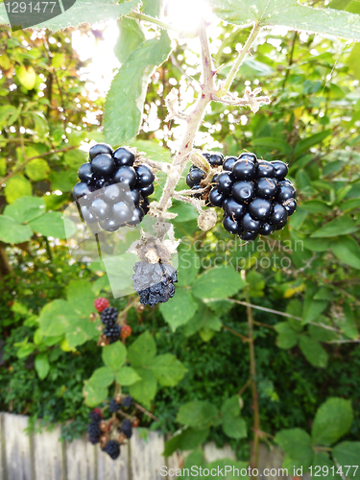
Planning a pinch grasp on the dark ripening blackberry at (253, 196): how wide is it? 0.9 inches
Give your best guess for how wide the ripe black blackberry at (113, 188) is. 0.8 inches
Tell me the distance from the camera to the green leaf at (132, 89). 3.4 inches
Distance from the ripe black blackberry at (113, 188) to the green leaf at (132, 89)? 1.2 inches
